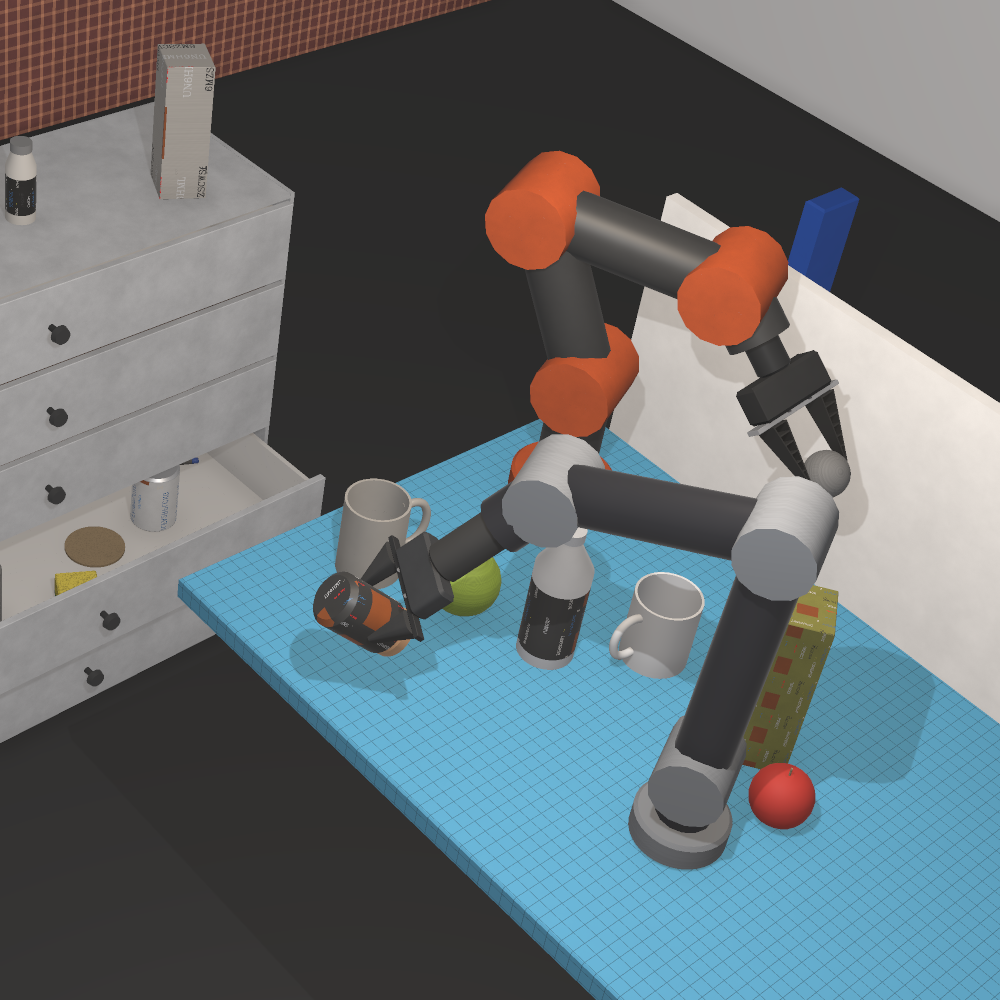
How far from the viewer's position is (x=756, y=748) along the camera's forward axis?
2.131 m

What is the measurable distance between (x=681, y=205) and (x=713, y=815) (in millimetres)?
878

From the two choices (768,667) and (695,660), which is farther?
(695,660)

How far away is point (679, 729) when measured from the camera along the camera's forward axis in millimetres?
1975

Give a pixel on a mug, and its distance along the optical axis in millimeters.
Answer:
(659, 625), 2186 millimeters

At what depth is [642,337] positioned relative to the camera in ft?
8.659

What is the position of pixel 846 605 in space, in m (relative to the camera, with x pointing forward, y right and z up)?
(2.534, 0.447, -0.136)

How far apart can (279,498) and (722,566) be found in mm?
906

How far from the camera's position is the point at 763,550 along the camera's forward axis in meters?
1.760

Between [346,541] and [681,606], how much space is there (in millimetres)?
392

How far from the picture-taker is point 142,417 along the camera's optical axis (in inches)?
115.98

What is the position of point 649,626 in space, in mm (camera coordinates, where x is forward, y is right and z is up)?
(2193, 167, -141)

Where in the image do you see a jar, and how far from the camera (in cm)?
(356, 611), 199.8 cm

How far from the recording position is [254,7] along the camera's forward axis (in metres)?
4.623

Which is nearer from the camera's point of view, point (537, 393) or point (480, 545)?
point (480, 545)

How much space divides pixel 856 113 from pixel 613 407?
2.841 m

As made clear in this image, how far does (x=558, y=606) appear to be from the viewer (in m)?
2.156

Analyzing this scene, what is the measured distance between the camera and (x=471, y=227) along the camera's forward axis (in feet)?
14.200

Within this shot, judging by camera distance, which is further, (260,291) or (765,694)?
(260,291)
